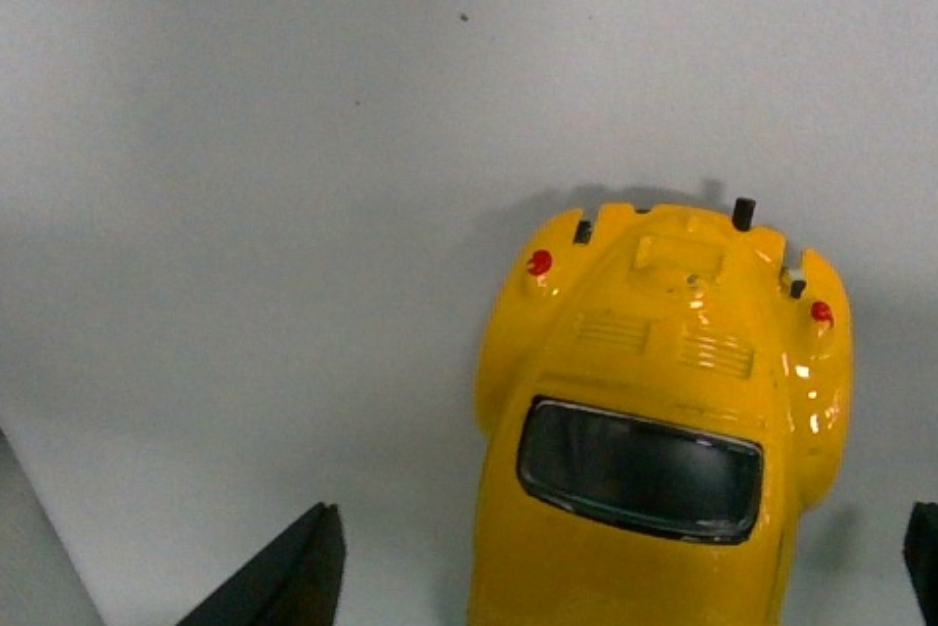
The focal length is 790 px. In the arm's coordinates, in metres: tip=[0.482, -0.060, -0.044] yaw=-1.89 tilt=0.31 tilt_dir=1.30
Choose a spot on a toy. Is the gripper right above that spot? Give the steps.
Toy: at (666, 371)
Going straight down, the gripper lands at: (609, 509)
Error right in the image ≈ 0.005 m
Error up in the image ≈ 0.025 m
Image right, in the arm's axes = (cos(yaw), sin(yaw)) = (cos(-1.89), sin(-1.89)) = (-0.314, -0.949)
Image up, in the arm's axes = (-sin(yaw), cos(yaw)) = (0.949, -0.314)
Move = error right · image right + error up · image up = 0.005 · (-0.314, -0.949) + 0.025 · (0.949, -0.314) = (0.022, -0.013) m
New position = tip + move = (0.482, -0.060) + (0.022, -0.013) = (0.504, -0.073) m
Distance to move = √(0.022² + (-0.013)²) = 0.026 m
Lined up (within 0.02 m)? 0.026 ≥ 0.02, so no
